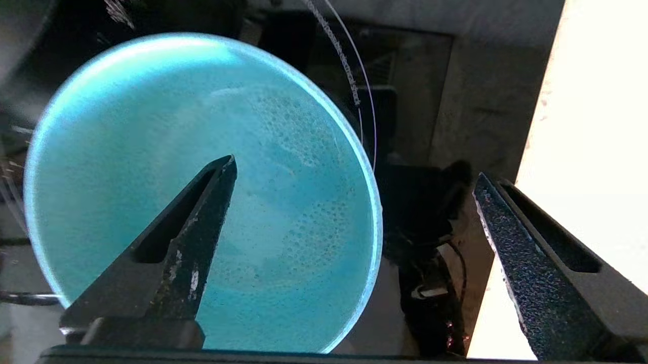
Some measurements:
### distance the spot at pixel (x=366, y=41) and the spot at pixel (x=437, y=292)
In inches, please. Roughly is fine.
5 in

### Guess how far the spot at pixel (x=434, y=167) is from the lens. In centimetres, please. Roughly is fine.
15 cm

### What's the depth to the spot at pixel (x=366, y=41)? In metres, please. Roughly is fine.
0.14 m

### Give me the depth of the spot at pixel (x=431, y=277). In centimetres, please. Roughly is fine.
16 cm

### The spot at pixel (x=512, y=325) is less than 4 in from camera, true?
no

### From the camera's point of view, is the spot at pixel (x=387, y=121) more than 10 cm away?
yes

